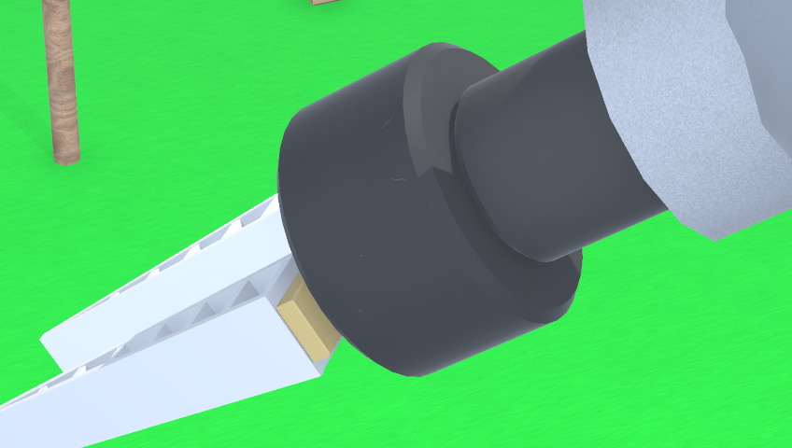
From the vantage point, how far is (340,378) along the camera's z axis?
207.9cm

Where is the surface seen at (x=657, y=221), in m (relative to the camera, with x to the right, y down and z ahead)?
(0.264, -0.002, 2.310)

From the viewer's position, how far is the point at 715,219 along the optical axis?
570 millimetres

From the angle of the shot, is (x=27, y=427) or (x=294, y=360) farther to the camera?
(x=27, y=427)

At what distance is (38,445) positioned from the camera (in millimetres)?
669

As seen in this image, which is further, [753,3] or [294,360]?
[294,360]

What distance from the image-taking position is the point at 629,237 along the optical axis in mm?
2284

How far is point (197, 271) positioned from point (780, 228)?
1.676 meters

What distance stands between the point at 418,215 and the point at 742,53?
0.312ft

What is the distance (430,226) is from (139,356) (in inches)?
3.91

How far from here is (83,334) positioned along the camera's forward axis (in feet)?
2.335

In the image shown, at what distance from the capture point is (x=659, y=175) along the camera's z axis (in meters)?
0.559

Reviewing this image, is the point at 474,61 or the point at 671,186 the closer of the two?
the point at 671,186

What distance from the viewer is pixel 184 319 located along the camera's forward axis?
0.637 m

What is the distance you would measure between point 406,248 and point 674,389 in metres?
1.513

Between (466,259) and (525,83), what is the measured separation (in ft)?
0.158

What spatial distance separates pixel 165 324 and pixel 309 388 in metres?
1.431

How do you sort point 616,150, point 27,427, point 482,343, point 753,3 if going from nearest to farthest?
point 753,3
point 616,150
point 482,343
point 27,427

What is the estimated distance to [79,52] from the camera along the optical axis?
101.94 inches

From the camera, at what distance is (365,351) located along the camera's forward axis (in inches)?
23.99

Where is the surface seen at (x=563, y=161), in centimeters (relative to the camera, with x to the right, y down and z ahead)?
(4.2, -1.6, 58.0)

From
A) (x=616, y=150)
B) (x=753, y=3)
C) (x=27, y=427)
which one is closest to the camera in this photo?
(x=753, y=3)

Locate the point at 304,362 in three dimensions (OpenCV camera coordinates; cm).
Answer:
(-2.4, 3.7, 60.6)
